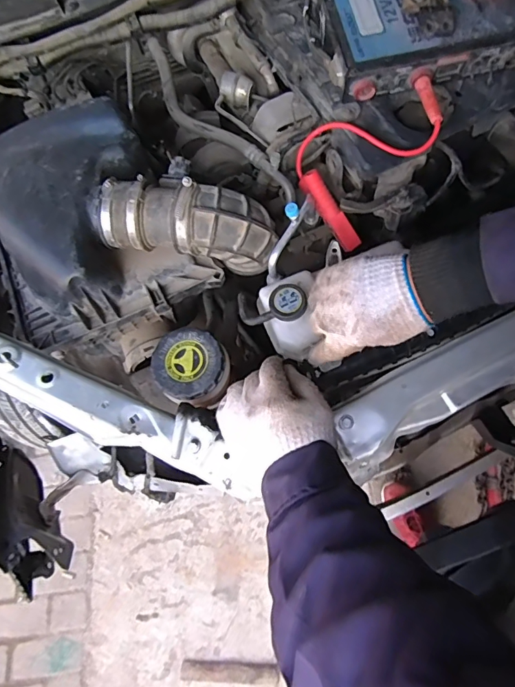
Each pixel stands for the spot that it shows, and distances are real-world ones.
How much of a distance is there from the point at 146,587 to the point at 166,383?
3.720 ft

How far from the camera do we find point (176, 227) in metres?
0.539

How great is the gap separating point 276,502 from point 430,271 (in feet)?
0.854

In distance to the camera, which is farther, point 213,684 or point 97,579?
point 97,579

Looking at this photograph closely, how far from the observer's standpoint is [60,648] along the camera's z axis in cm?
142.3

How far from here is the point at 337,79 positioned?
23.09 inches

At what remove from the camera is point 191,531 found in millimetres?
1436

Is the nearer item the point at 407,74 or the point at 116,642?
the point at 407,74

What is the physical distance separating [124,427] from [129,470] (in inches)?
10.51

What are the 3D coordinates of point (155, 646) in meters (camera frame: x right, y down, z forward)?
(-0.281, 0.849, 1.389)

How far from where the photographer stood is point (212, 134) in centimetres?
69.6

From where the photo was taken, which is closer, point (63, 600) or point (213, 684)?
point (213, 684)

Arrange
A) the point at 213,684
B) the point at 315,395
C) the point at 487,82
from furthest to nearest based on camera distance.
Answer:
the point at 213,684 > the point at 487,82 > the point at 315,395

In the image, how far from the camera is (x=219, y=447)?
50.9 cm

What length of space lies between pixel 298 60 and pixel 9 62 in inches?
18.41

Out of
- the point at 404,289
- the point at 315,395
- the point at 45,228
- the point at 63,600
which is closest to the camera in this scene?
the point at 404,289

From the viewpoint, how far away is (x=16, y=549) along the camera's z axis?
0.645 m

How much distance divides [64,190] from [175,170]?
5.70 inches

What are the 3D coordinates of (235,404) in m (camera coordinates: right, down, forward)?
(-0.022, 0.062, 0.487)

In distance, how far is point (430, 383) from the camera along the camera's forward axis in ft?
1.671

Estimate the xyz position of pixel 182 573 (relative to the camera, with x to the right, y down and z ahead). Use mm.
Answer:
(-214, 669, 1416)

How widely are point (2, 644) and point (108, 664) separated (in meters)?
0.310

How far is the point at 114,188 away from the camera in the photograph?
0.550 m
